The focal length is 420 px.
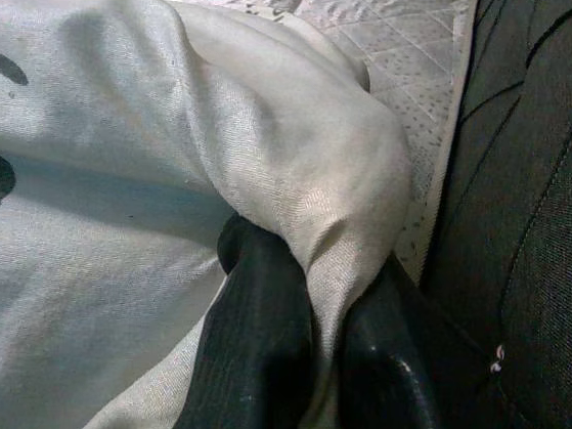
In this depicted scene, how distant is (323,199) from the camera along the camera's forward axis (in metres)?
0.068

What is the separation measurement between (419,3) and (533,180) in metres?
0.693

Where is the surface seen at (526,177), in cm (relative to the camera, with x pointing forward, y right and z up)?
(28.2, 16.1, 2.5)

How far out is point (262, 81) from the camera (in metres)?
0.100

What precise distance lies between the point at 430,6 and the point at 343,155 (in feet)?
2.909

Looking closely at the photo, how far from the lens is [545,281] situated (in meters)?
0.214

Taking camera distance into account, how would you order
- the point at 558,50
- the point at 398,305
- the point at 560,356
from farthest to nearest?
1. the point at 558,50
2. the point at 560,356
3. the point at 398,305

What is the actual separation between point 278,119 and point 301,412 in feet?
0.168

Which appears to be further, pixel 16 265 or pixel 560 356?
pixel 560 356

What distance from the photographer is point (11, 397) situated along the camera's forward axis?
0.081 meters

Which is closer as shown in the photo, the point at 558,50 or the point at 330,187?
the point at 330,187

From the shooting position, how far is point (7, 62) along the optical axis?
8.2cm

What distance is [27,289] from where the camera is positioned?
0.086 meters

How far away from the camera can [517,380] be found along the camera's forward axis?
21.2 cm

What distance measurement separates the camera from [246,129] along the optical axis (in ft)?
0.245

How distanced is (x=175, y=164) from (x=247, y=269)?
3.0 cm

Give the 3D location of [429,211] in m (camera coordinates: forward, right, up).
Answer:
(0.506, 0.172, 0.004)

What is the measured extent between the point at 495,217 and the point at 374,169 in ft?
0.922

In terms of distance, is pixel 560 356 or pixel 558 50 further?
pixel 558 50

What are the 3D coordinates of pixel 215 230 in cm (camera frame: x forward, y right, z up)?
(9.9, -1.7, -0.4)

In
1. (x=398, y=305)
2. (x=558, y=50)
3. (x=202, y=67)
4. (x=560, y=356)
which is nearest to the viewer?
(x=398, y=305)

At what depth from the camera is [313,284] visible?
0.213ft

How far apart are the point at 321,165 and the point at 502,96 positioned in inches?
17.16
